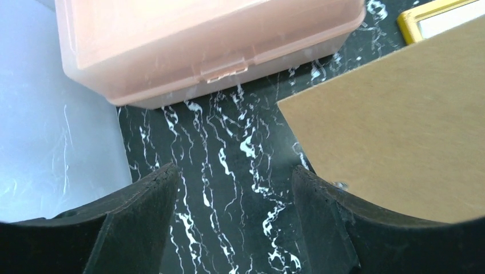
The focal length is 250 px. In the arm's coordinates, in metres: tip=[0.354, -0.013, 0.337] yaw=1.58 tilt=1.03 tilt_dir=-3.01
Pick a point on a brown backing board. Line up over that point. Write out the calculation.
Brown backing board: at (388, 123)
Going straight down, the gripper lands at: (272, 171)
Gap right in the picture ≈ 0.088 m
Gap up in the picture ≈ 0.024 m
Picture right, in the arm's axes = (cos(yaw), sin(yaw)) = (cos(1.58), sin(1.58)) = (-0.009, 1.000)
Picture up, in the arm's axes = (-sin(yaw), cos(yaw)) = (-1.000, -0.009)
Move = gap right × picture right + gap up × picture up = 0.088 × (-0.009, 1.000) + 0.024 × (-1.000, -0.009) = (-0.025, 0.088) m
Target = tip + move = (0.354, -0.013) + (-0.025, 0.088) = (0.329, 0.075) m
Length of the move = √((-0.025)² + 0.088²) = 0.091 m
Lined up before moving (within 0.02 m)? 0.091 ≥ 0.02, so no
